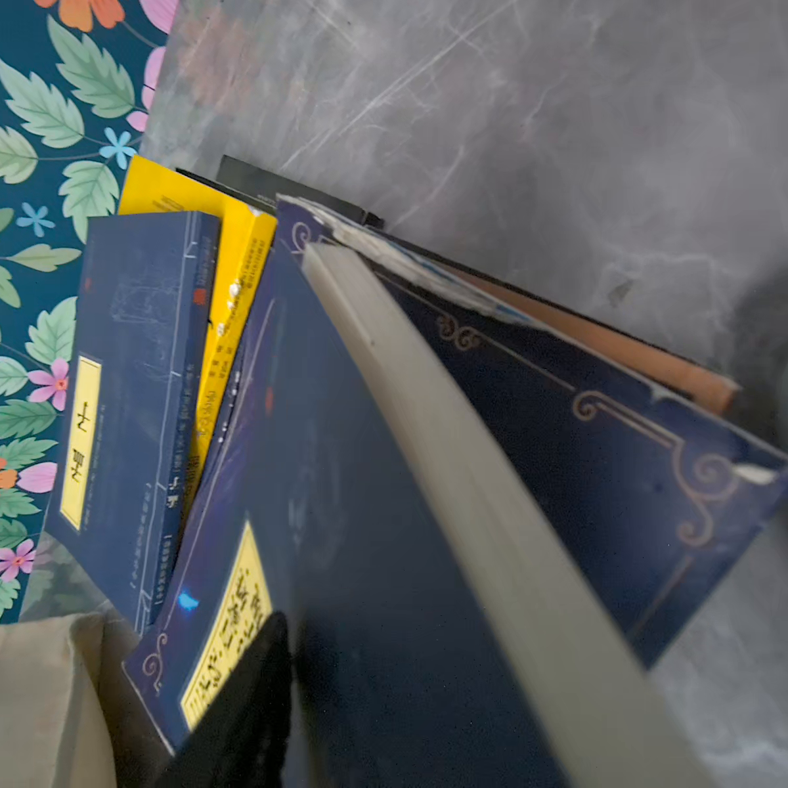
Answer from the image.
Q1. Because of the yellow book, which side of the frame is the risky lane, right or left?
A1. left

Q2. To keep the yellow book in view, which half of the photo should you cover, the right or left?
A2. right

